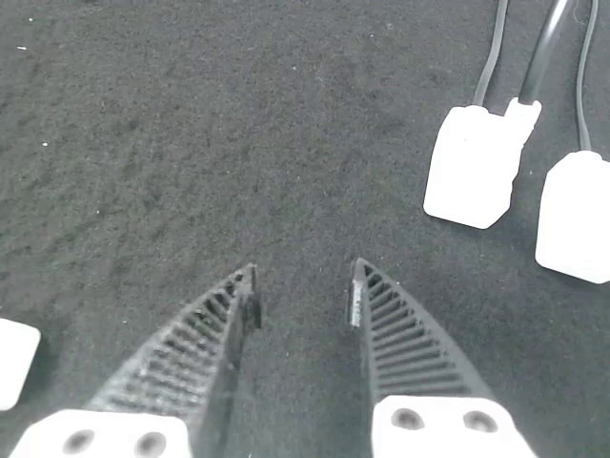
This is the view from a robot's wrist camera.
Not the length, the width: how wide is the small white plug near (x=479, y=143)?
My estimate is 3.4 cm.
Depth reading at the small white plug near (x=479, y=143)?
Depth: 17.3 cm.
